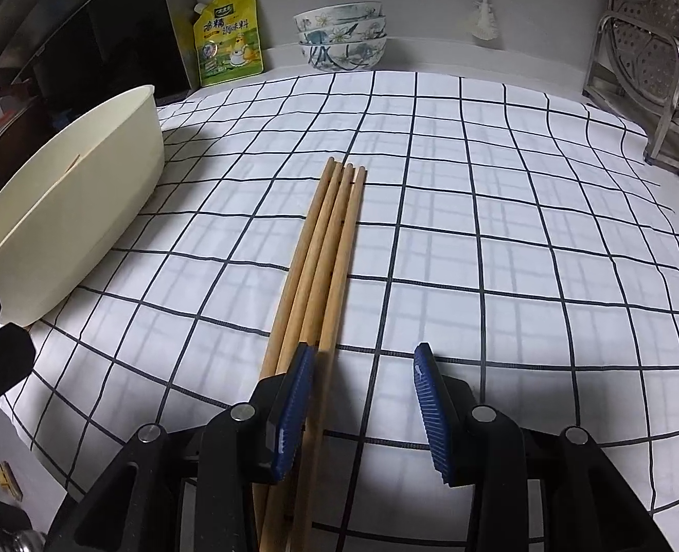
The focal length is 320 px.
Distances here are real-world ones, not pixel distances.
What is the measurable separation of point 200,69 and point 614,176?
629 millimetres

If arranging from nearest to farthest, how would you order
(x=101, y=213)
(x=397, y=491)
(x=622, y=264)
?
(x=397, y=491), (x=622, y=264), (x=101, y=213)

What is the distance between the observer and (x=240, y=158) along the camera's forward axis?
250mm

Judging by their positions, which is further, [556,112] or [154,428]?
[556,112]

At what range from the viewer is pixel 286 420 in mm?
78

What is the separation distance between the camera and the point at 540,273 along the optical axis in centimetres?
14.7

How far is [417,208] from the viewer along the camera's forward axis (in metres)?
0.19

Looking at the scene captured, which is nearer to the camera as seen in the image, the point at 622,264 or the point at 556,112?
the point at 622,264

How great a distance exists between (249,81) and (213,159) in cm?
27.1

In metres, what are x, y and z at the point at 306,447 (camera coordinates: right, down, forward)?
(-0.013, 0.065, 0.108)

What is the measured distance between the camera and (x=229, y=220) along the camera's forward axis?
0.659ft

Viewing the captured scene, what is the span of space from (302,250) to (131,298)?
0.12 metres

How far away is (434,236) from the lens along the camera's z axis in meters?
0.17

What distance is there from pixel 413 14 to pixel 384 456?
0.53m

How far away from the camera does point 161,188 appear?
0.806 ft

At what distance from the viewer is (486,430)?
6.6cm

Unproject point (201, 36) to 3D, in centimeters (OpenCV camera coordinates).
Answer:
(-25.2, -42.1, 39.9)

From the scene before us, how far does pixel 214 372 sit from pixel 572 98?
1.801ft

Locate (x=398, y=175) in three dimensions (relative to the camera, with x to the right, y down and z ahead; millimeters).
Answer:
(40, -70, 210)

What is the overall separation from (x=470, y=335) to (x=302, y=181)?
15.2cm

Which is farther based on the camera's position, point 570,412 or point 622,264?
point 622,264

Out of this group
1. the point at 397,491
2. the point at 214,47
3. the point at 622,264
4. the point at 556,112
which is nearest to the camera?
the point at 397,491

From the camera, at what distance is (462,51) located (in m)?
0.37
